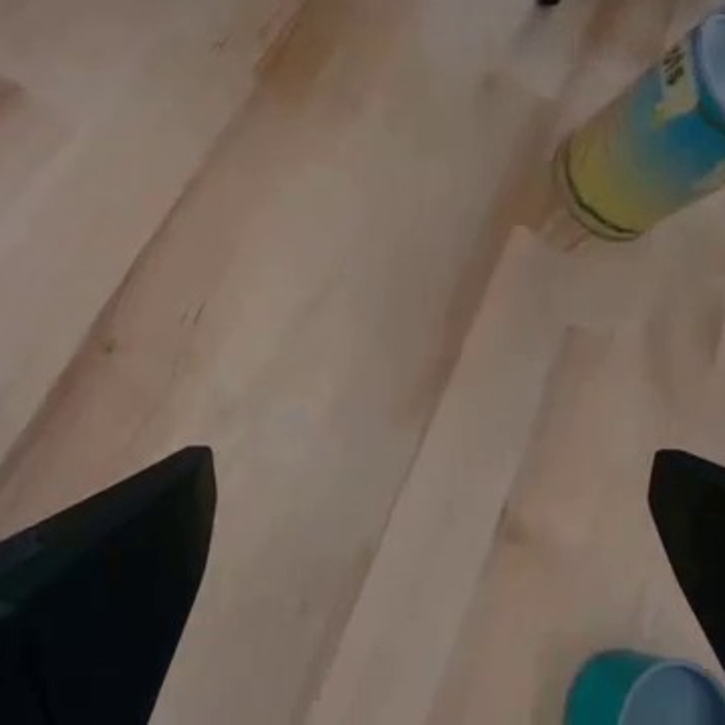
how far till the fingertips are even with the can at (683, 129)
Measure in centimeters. 19.5
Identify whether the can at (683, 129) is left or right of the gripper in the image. right
